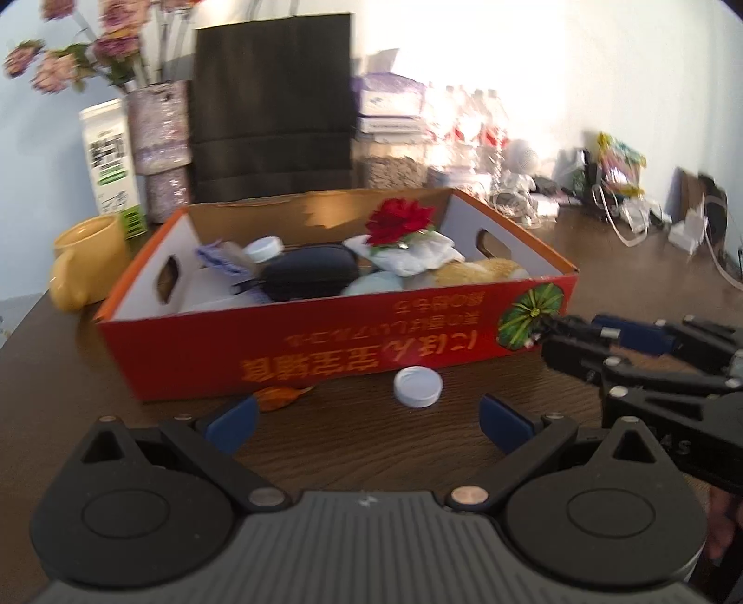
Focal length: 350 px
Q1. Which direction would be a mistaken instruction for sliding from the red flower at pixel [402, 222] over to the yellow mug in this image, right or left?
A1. right

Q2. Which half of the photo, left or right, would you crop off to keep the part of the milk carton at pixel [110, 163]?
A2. right

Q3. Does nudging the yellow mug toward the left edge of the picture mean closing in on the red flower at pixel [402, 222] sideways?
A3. no

